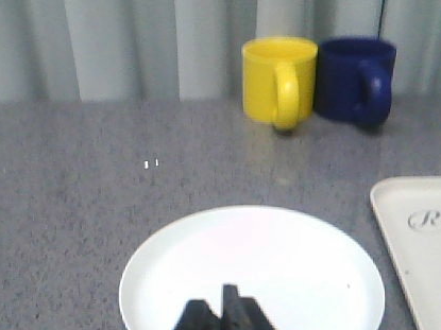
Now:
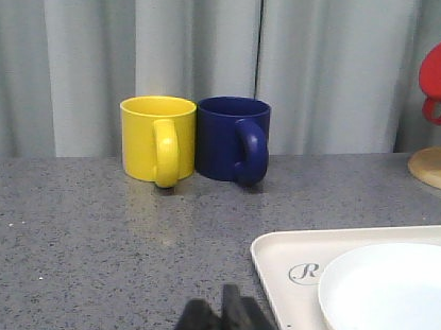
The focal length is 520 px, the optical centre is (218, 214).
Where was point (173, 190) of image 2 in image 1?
[292, 132]
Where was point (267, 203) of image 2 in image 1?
[388, 146]
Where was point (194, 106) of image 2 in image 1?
[316, 48]
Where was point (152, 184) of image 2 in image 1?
[271, 126]
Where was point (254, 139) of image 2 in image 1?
[377, 82]
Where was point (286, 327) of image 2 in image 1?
[404, 273]
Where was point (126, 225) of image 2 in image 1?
[248, 168]
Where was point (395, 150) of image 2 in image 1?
out of view
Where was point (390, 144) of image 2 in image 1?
out of view
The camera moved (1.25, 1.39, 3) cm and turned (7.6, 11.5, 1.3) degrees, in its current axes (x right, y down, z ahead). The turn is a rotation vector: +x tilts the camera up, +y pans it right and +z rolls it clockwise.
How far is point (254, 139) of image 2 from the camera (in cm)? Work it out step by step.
Match in image 1: (377, 82)
Lens distortion: small
With the camera's turn undone = (377, 82) rotated by (-7.6, -11.5, -1.3) degrees = (264, 155)
Disparity in y = 155 - 139 = 16 px
Pixels from centre = 155 - 214 = -59 px
Depth = (focal length * move down - pixels from centre * move ahead) / disparity = (520 * 1.39 - (-59) * 3) / 16 = (722.8 - (-177)) / 16 = 899.8 / 16 = 56.2 cm
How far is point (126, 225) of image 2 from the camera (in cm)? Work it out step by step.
Match in image 1: (248, 168)
Lens distortion: small
With the camera's turn undone = (248, 168) rotated by (-7.6, -11.5, -1.3) degrees = (143, 238)
Disparity in x = 143 - 126 = 17 px
Pixels from centre = 143 - 218 = -75 px
Depth = (focal length * move right - pixels from centre * move ahead) / disparity = (520 * 1.25 - (-75) * 3) / 17 = (650 - (-225)) / 17 = 875 / 17 = 51.5 cm
